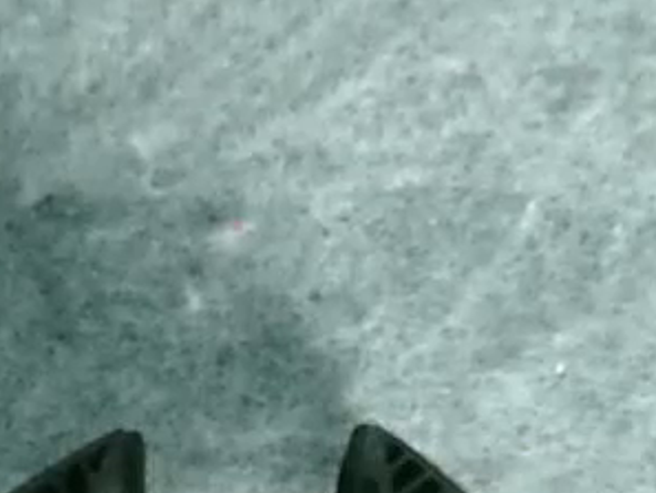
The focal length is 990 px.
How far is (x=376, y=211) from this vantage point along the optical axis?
0.433ft

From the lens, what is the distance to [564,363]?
0.135 meters

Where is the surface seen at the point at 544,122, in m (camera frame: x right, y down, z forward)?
(0.028, -0.016, 0.133)

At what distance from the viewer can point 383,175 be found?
0.432 ft

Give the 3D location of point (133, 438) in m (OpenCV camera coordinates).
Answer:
(-0.024, 0.024, 0.123)

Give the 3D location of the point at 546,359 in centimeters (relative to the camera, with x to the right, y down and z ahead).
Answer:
(2.9, 1.5, 13.5)

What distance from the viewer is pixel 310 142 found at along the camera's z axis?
131 millimetres

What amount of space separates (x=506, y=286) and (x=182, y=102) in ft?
0.161

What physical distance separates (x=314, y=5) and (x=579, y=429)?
6.6 centimetres

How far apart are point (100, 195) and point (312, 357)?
3.5 cm

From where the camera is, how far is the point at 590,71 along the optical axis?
13.3 cm

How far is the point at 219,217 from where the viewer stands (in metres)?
0.130

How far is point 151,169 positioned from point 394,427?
1.86 inches

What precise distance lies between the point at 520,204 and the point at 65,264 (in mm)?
60

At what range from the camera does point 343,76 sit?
0.130 m

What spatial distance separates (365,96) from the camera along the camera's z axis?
131 millimetres

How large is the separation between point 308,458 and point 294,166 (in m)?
0.039

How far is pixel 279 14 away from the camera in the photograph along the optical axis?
0.424 feet
